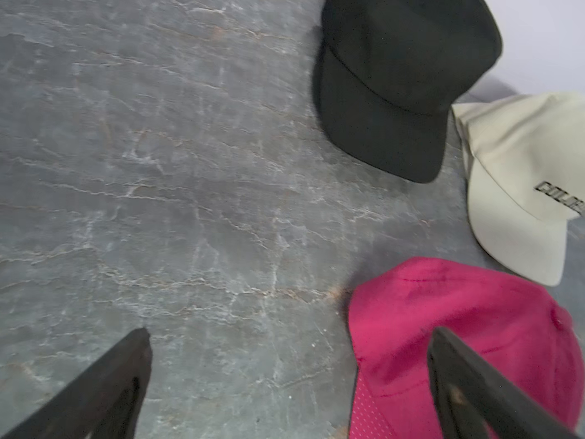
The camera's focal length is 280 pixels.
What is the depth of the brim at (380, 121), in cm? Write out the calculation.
Actual size ≈ 16.9 cm
Edges: (320, 90), (443, 155)
Apparent size = √((443 - 320)² + (155 - 90)²) = 139 px
Depth = focal length × actual size / apparent size = 280 × 16.9 / 139 = 34.0 cm
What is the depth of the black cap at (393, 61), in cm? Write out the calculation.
Actual size ≈ 16.9 cm
Edges: (323, 41), (472, 85)
Apparent size = √((472 - 323)² + (85 - 41)²) = 155 px
Depth = focal length × actual size / apparent size = 280 × 16.9 / 155 = 30.5 cm
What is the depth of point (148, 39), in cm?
27.6
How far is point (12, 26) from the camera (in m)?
0.232
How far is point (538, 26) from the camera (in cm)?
40.2
